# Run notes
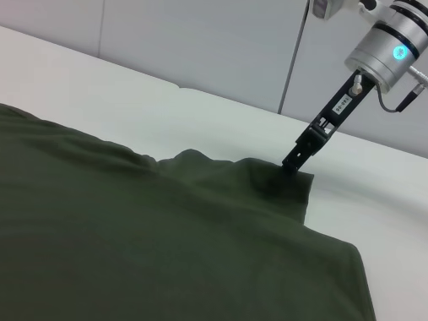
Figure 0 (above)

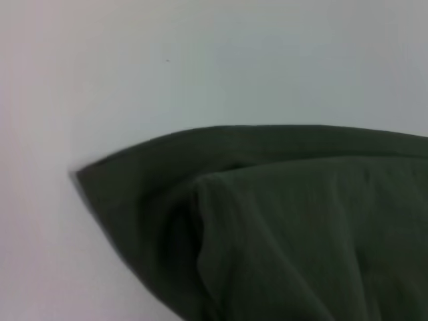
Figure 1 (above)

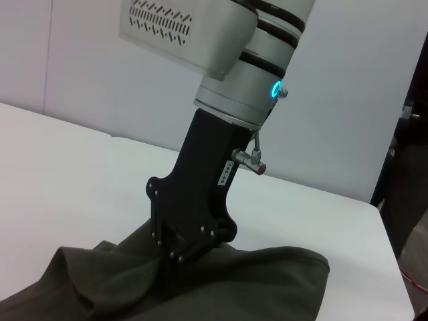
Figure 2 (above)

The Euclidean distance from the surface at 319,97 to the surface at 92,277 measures 56.0 cm.
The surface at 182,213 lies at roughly 35.2 cm from the camera.
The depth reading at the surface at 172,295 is 37.8 cm.
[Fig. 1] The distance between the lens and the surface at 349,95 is 30.9 cm.
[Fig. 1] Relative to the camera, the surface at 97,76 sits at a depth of 19.5 cm.
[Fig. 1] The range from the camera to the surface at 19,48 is 17.9 cm.
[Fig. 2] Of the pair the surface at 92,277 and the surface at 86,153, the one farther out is the surface at 86,153.
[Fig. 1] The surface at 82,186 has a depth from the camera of 18.0 cm.
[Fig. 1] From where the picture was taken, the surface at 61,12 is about 19.4 cm away.
